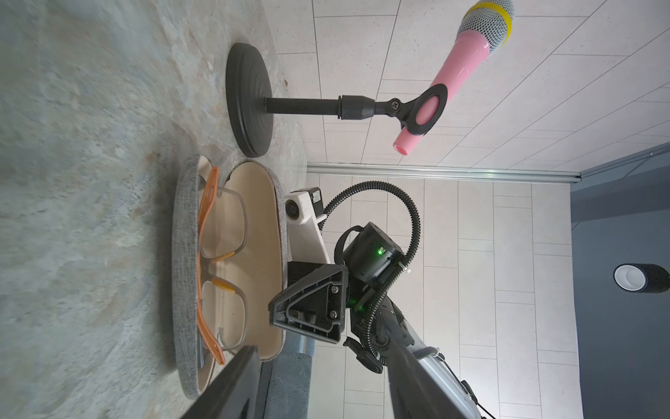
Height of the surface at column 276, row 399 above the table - 3.0 cm
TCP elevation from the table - 11.2 cm
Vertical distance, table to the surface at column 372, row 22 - 15.0 cm
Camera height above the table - 11.6 cm
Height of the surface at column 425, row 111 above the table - 20.2 cm
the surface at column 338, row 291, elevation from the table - 11.7 cm
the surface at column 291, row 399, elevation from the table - 5.3 cm
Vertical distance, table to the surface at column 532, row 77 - 44.3 cm
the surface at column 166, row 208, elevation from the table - 0.0 cm
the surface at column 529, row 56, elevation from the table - 40.6 cm
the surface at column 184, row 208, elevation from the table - 2.1 cm
